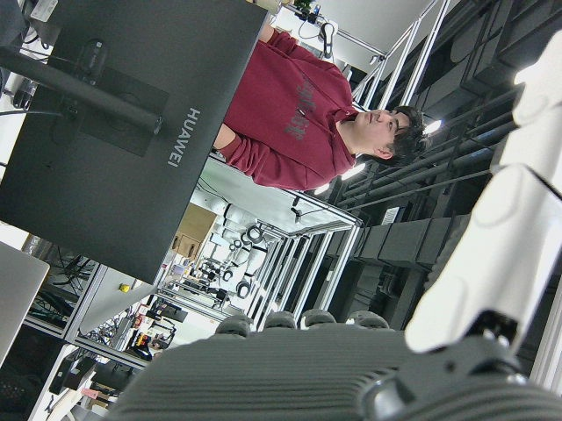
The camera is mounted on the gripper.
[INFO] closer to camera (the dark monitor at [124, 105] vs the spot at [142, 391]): The spot at [142, 391].
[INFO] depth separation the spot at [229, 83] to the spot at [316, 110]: 73.0 cm.
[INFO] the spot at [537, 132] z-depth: 12.4 cm.
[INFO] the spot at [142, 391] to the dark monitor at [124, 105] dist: 61.5 cm.
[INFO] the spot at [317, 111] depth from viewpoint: 144.7 cm.
